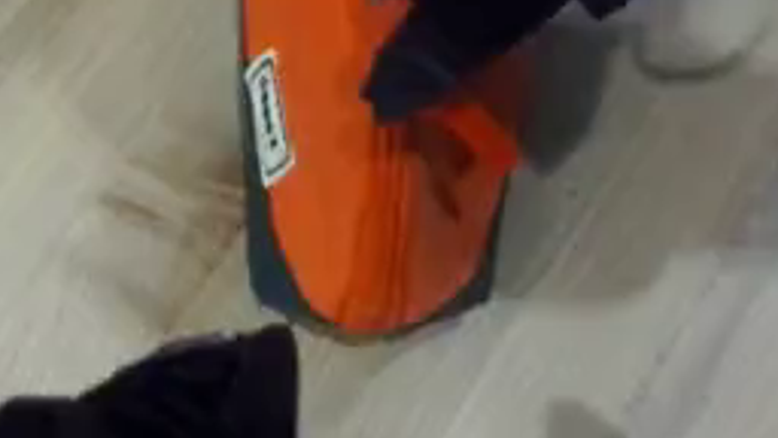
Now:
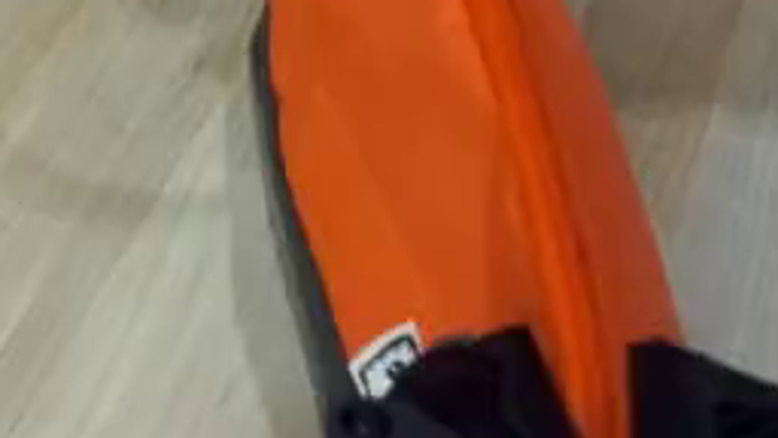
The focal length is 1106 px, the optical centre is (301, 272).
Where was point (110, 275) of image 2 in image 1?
out of view
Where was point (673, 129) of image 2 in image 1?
out of view
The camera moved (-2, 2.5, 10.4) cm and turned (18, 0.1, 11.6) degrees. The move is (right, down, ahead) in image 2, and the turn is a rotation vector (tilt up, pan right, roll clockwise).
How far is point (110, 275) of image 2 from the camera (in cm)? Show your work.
Same point in image 1: out of view, so can't triangulate
Estimated depth: about 29.9 cm
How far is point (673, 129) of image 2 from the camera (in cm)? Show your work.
Same point in image 1: out of view, so can't triangulate
Estimated depth: about 32.9 cm
